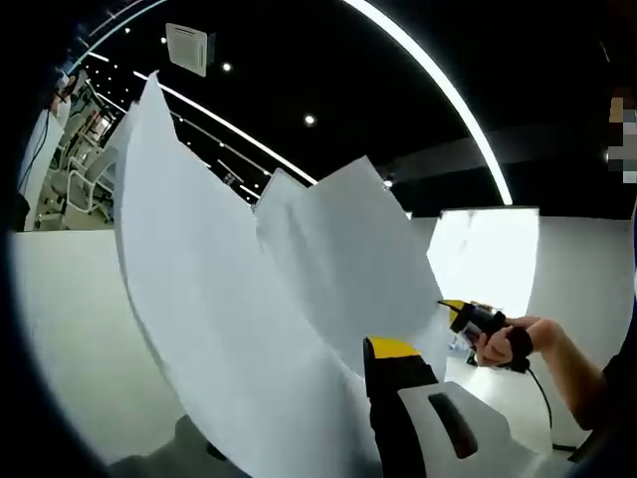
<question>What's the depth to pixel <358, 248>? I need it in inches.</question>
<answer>7 inches or so.</answer>
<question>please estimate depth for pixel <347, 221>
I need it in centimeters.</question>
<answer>Maybe 19 centimeters.</answer>
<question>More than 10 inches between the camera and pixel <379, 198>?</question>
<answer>No</answer>
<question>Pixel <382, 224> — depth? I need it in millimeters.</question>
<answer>I'd estimate 191 millimeters.</answer>
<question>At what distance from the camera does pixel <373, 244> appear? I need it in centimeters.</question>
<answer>Maybe 19 centimeters.</answer>
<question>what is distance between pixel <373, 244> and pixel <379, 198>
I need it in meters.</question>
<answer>That's roughly 0.04 meters.</answer>
